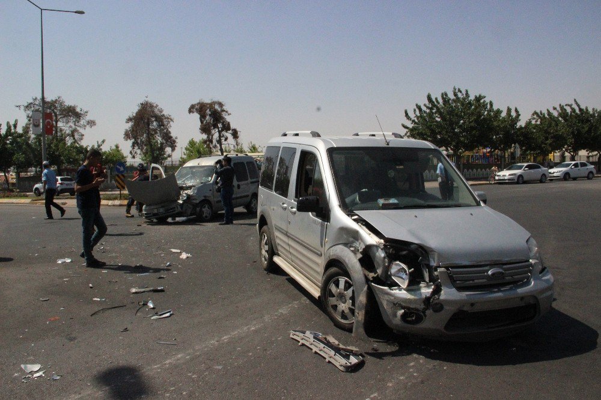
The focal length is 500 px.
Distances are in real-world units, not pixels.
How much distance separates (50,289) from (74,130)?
57.0 meters

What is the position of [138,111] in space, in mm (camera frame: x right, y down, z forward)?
(-14454, -7911, 44500)

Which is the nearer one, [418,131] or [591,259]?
[591,259]

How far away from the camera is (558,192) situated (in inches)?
960

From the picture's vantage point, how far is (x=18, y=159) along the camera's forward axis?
1837 inches

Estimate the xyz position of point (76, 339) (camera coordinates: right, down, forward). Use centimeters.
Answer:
(-219, 136, 488)

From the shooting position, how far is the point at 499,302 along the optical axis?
4031mm

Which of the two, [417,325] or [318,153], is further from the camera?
[318,153]

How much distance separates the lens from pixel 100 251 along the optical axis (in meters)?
9.33

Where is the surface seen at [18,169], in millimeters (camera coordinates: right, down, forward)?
(-27367, -3008, 48469)

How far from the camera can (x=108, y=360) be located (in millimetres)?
4320

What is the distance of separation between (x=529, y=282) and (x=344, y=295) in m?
1.62

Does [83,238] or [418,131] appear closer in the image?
[83,238]

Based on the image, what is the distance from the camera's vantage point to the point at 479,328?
13.5 feet

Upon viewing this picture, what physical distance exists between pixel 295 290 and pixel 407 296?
2642 mm

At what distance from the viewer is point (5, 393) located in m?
3.72

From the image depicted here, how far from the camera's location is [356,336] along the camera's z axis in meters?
4.47

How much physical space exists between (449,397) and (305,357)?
1251mm

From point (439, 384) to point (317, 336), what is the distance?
1.25 meters

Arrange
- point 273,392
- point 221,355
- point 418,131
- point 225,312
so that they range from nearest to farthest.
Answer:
point 273,392
point 221,355
point 225,312
point 418,131

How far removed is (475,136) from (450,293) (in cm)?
4070

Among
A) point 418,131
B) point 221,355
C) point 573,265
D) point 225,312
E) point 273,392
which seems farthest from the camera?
point 418,131

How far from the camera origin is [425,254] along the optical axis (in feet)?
13.5
